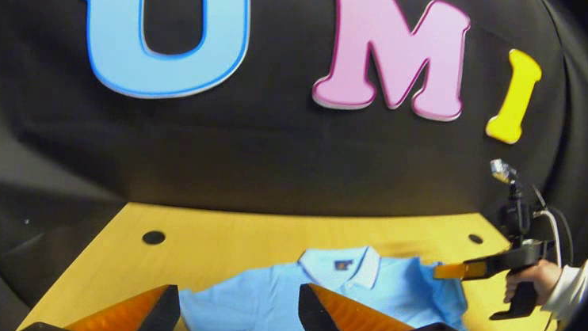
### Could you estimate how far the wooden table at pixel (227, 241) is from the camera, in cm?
51.2

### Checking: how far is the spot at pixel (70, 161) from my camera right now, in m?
0.410

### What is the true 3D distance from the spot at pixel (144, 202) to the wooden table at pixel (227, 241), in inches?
9.9

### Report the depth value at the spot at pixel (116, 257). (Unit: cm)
39.6

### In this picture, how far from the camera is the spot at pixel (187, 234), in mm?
513

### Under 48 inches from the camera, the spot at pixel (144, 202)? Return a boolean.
true

